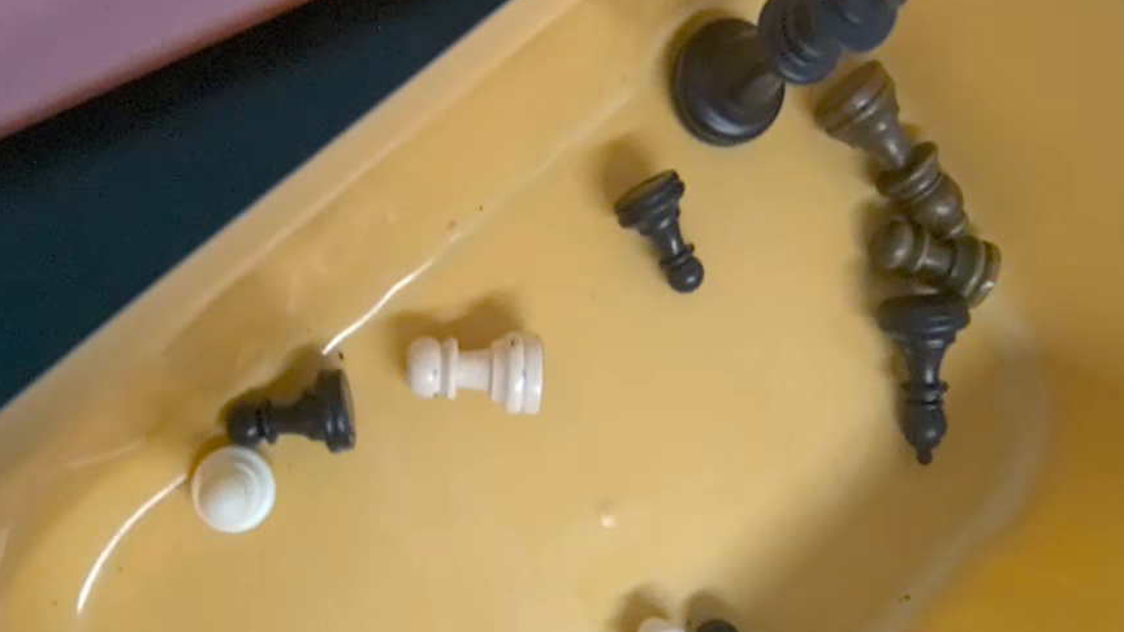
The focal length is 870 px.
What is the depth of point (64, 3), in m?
0.163
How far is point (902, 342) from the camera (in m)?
0.200
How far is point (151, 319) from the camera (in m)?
0.113
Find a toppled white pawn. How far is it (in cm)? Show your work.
Location: (445, 368)
Edges: (409, 373), (543, 373)
Size in the image = 543 - 409 = 134 px
Physical size: about 2.7 cm
Depth = focal length * physical size / size in the image = 870 * 2.7 / 134 = 17.5 cm
